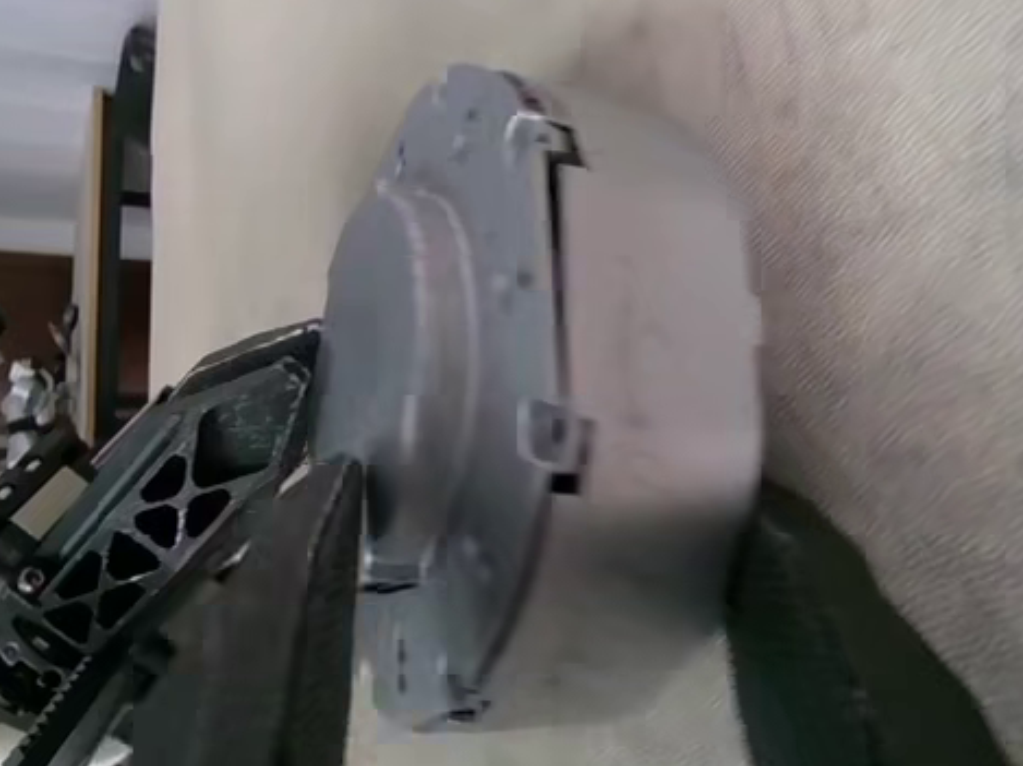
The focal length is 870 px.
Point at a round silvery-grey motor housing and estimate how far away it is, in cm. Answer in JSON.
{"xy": [537, 369], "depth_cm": 8.4}
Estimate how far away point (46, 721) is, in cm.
15.7
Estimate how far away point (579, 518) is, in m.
0.080
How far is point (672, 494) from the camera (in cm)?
8.1
